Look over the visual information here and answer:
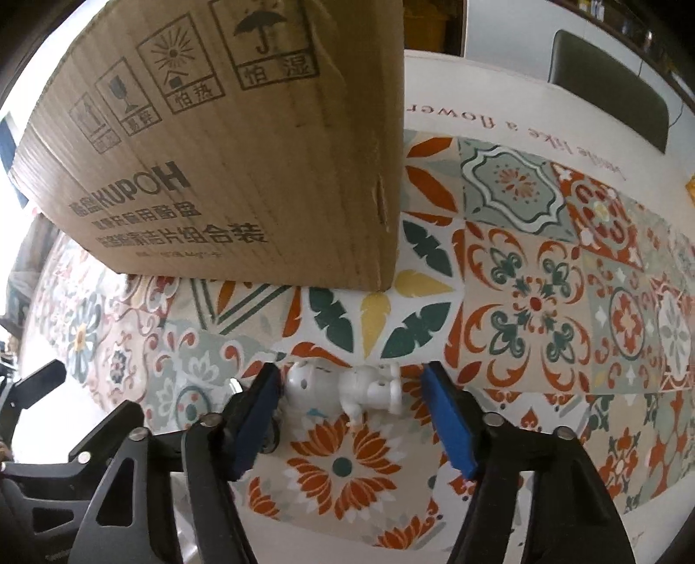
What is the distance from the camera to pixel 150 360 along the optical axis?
5.56 inches

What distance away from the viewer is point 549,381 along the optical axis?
109mm

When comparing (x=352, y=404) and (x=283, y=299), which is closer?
(x=352, y=404)

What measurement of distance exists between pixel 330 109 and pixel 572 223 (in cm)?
19.5

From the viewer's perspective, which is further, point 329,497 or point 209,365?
point 209,365

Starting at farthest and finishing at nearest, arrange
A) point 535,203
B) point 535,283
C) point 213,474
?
point 535,203, point 535,283, point 213,474

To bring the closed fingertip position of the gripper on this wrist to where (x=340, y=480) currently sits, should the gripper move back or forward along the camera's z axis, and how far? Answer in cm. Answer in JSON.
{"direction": "back", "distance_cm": 2.3}

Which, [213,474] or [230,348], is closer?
[213,474]

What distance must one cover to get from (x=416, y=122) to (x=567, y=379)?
0.232 meters

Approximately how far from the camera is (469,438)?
65 millimetres

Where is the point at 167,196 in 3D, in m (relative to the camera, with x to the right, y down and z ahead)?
(-0.066, -0.037, 0.074)

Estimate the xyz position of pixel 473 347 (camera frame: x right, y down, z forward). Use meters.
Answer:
(0.061, 0.025, 0.123)

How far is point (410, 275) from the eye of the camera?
14.2 centimetres

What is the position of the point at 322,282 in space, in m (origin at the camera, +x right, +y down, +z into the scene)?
(-0.014, -0.008, 0.132)

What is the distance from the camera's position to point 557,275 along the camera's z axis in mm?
130

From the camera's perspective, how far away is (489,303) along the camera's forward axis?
0.130m

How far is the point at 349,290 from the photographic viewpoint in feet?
0.468

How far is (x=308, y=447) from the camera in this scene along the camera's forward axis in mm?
114

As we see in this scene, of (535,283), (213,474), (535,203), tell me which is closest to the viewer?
(213,474)

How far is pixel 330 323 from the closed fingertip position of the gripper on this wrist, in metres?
0.027

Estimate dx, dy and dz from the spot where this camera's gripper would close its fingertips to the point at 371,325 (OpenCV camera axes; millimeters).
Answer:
(9, -23, 5)

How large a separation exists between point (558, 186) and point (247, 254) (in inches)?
9.15

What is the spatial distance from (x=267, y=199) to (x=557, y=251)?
17.3 centimetres

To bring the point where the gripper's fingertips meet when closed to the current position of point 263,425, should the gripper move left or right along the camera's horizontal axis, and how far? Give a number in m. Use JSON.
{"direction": "left", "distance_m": 0.034}

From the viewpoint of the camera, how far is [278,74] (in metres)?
0.037

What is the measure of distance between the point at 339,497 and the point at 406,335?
8.8 cm

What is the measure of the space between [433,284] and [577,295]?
100mm
